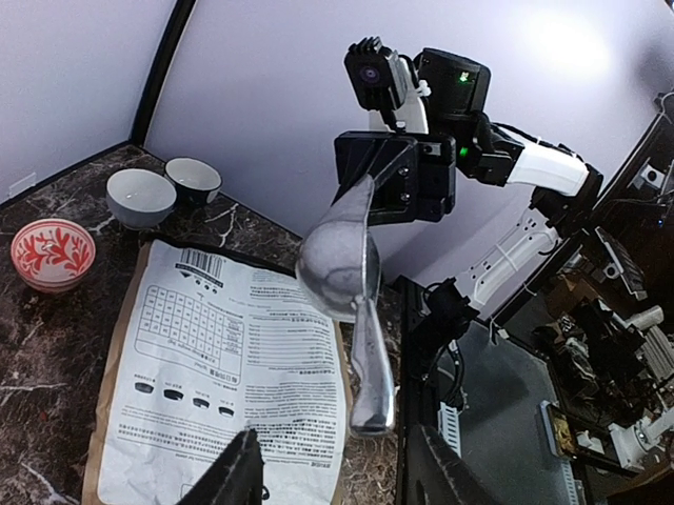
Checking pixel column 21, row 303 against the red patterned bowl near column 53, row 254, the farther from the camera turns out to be the red patterned bowl near column 53, row 254.
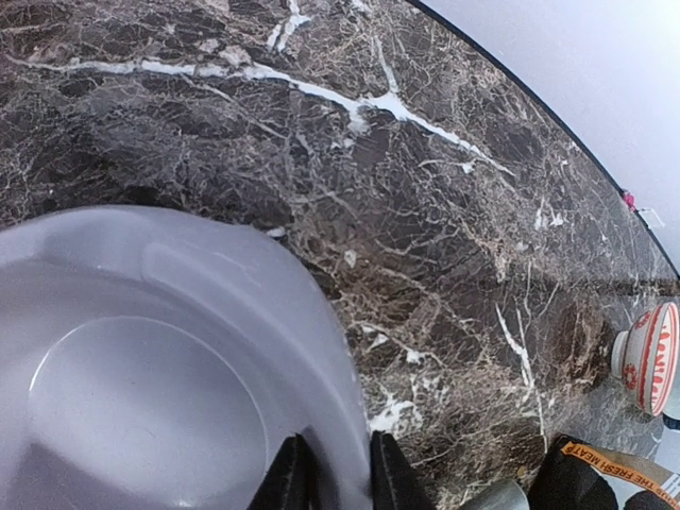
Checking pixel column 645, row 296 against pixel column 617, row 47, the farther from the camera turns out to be pixel column 645, row 296.
